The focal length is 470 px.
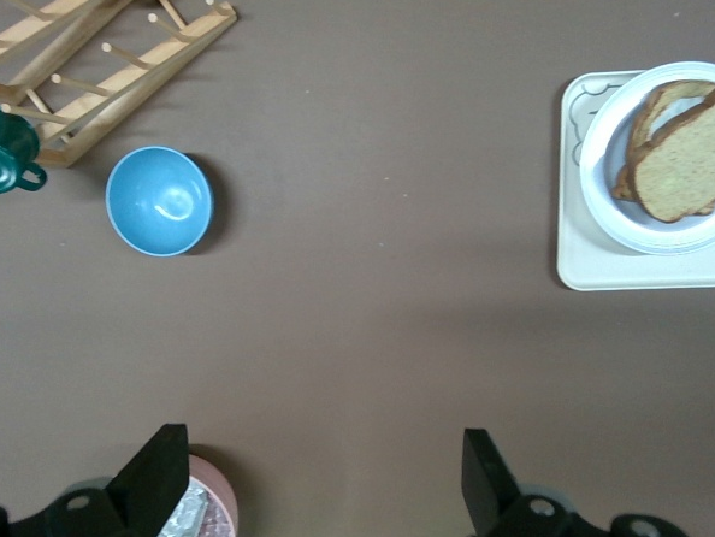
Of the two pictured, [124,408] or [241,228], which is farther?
[124,408]

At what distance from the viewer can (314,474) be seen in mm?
674

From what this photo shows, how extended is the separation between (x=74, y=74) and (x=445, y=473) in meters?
0.747

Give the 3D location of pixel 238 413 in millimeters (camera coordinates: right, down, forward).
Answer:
(-171, 210, 667)

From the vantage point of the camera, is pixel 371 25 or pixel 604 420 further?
pixel 604 420

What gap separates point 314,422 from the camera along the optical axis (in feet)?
2.170

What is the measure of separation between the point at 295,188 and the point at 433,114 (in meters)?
0.200

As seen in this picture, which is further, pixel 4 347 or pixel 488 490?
pixel 4 347

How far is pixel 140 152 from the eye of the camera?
57.1 centimetres

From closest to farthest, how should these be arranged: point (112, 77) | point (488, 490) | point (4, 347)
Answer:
1. point (488, 490)
2. point (112, 77)
3. point (4, 347)

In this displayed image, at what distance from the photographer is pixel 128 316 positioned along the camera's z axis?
0.657m

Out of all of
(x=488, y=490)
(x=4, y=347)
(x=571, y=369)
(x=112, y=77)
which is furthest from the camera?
(x=4, y=347)

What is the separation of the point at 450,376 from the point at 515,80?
392mm

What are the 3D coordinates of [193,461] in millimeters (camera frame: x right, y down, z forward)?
(-227, 267, 636)

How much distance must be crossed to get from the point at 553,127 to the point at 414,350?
33.9 cm

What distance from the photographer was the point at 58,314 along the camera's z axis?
664 millimetres

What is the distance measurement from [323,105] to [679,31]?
43.7 cm

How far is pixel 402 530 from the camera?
677 mm

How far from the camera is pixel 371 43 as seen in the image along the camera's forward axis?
1.912ft

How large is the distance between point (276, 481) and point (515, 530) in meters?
0.656

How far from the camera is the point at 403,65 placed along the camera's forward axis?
584 millimetres

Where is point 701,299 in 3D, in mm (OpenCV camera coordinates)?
(448, 40, 603)

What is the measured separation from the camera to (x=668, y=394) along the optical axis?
24.44 inches
